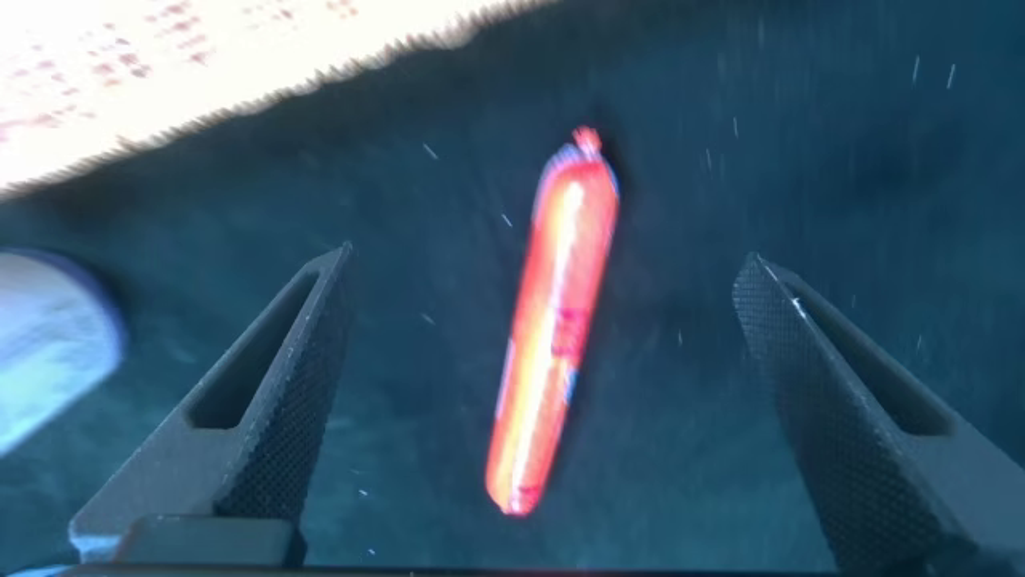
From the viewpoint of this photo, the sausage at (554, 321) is 20 centimeters away.
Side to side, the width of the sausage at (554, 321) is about 3 centimeters.
